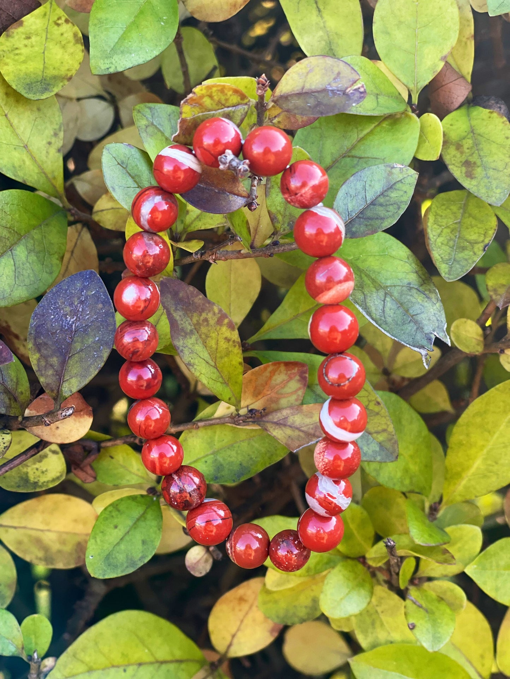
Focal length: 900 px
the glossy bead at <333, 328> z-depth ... 14.8 cm
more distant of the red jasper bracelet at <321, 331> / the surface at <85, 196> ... The surface at <85, 196>
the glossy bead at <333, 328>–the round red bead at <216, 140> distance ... 3.6 cm
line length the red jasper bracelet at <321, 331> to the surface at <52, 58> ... 6.9 cm
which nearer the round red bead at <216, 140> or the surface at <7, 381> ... The round red bead at <216, 140>
